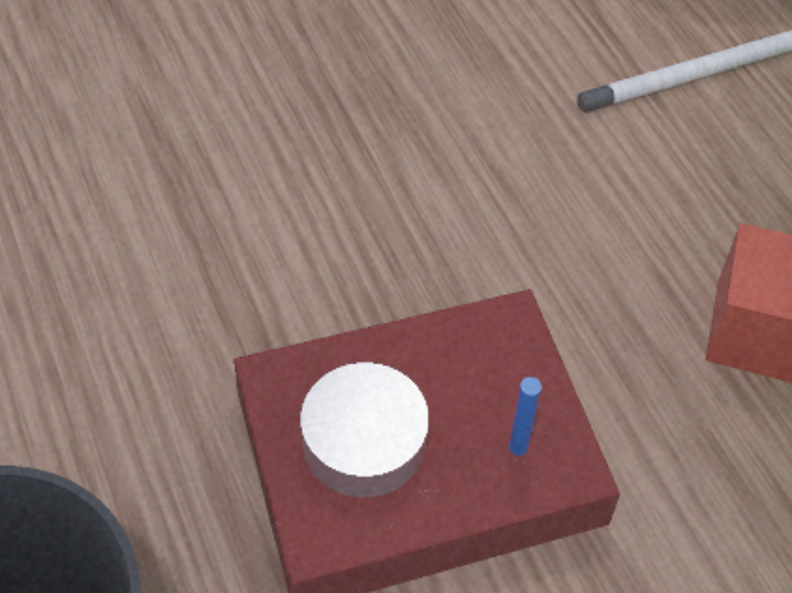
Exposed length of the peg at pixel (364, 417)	0.013 m
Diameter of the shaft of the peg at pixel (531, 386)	0.005 m
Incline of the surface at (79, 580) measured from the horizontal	86 deg
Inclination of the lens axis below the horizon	55 deg
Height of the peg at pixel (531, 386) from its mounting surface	0.033 m
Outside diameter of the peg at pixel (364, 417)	0.035 m
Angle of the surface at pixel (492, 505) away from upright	90 deg
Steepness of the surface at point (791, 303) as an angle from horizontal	0 deg
